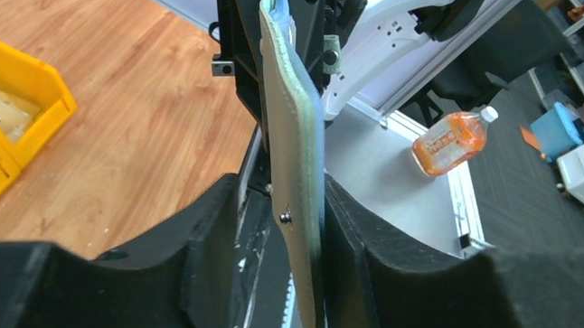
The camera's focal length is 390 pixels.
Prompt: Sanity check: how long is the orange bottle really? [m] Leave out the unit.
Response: 0.201

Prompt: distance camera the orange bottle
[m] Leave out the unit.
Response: 0.852

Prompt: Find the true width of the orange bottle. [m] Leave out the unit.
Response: 0.101

